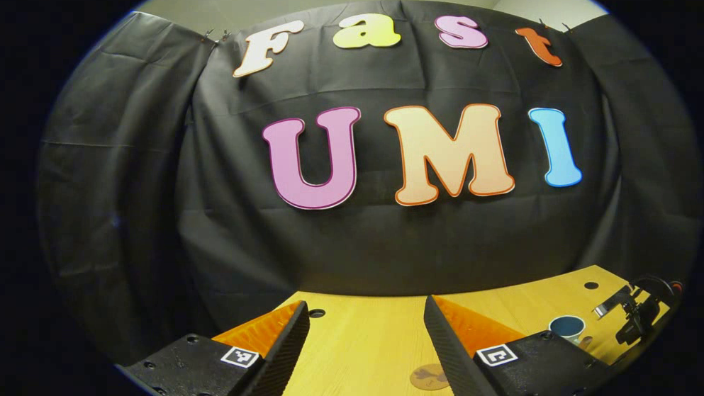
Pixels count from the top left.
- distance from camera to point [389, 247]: 0.59 meters
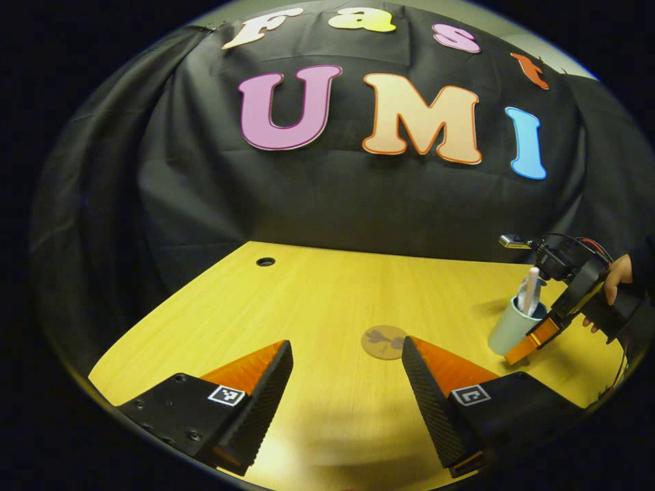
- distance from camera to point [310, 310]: 0.38 meters
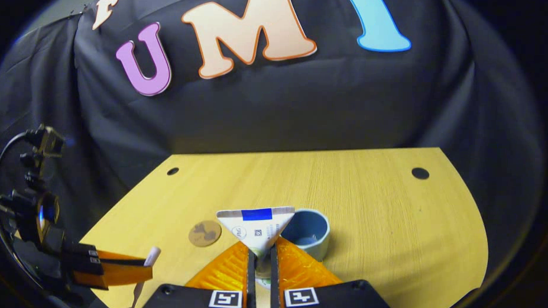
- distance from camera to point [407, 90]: 0.44 meters
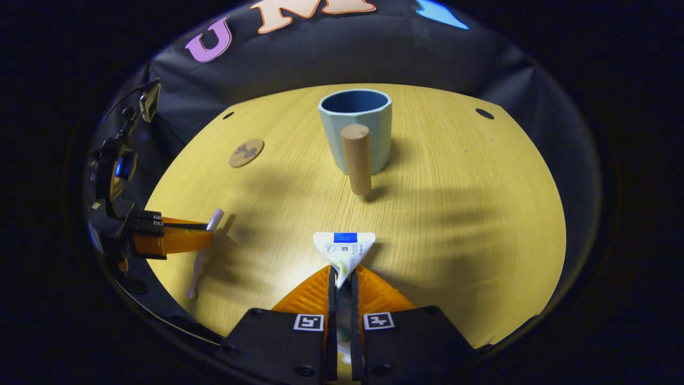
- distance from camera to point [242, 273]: 0.16 meters
